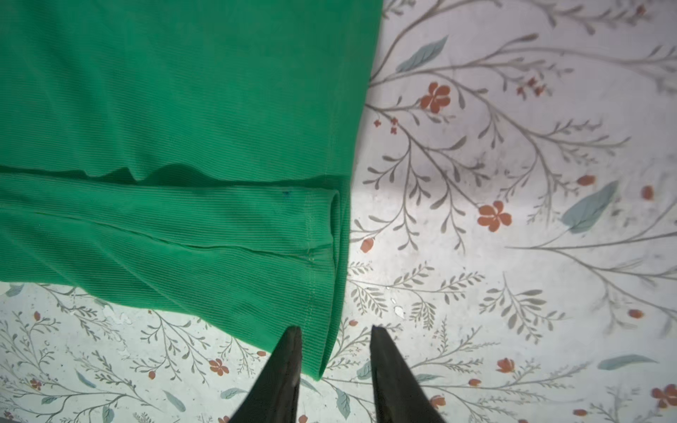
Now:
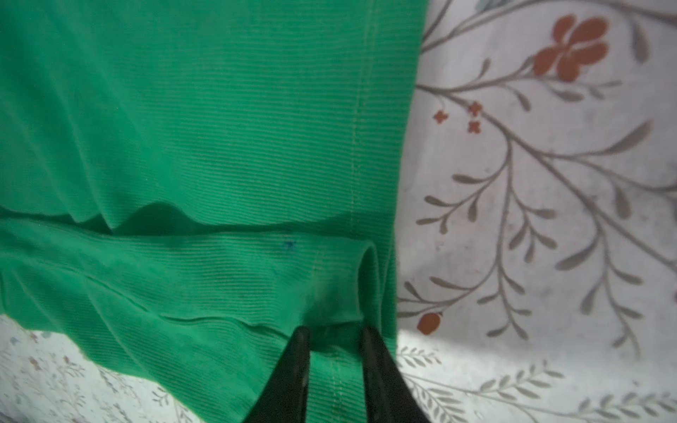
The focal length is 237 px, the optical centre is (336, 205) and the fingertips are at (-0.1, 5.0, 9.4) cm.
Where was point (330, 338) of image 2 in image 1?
[311, 255]
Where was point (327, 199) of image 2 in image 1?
[311, 165]
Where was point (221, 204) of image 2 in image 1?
[236, 165]
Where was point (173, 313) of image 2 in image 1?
[194, 242]
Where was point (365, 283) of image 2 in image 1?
[332, 219]
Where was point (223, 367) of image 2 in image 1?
[228, 282]
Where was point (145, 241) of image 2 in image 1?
[174, 190]
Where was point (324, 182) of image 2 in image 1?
[310, 155]
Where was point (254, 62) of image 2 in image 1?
[272, 76]
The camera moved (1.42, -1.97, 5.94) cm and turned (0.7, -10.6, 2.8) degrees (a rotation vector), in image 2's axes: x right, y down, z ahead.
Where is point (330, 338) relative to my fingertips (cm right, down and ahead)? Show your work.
Match in image 1: (311, 255)
Lens distortion: small
Without the rotation = (311, 255) rotated by (-0.7, 10.6, -2.8) degrees = (358, 258)
Shift in y = 258 - 338 = -80 px
Pixels from centre = 258 - 205 = 53 px
Depth = (focal length × move down - pixels from centre × move ahead) / shift = (237 × (-1.97) - 53 × 5.94) / (-80) = (-466.89 - 314.82) / (-80) = -781.71 / (-80) = 9.8 cm
Right of the camera ≈ -0.3 cm
Down from the camera ≈ 5.1 cm
Offset = (right, down, depth) - fingertips = (-0.3, 5.1, 9.8) - (-0.1, 5.0, 9.4) = (-0.2, 0.1, 0.4) cm
Between the fingers? yes
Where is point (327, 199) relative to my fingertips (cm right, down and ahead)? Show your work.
Match in image 1: (311, 165)
Lens distortion: small, but non-square pixels can throw off triangulation
Depth by eye ≈ 9.2 cm
Right of the camera = (x - centre x) × depth / focal length = (327 - 336) × 9.2 / 237 = -0.3 cm
Down from the camera = (y - centre y) × depth / focal length = (199 - 205) × 9.2 / 237 = -0.2 cm
Offset = (right, down, depth) - fingertips = (-0.3, -0.2, 9.2) - (-0.1, 5.0, 9.4) = (-0.2, -5.2, -0.2) cm
Between the fingers? no
